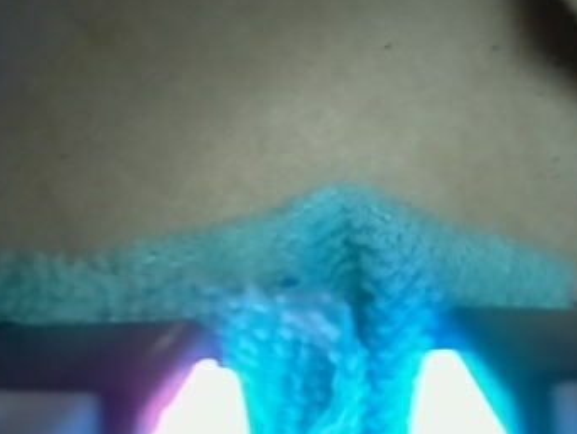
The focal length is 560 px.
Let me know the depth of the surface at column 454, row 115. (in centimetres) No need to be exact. 8cm
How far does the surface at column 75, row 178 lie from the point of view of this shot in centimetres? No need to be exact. 7cm
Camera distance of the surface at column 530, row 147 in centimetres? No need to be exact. 8cm
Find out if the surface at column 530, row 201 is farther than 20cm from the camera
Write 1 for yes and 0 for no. 0
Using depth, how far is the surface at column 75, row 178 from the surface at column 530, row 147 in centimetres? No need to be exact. 6cm
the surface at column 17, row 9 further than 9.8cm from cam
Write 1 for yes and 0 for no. 0
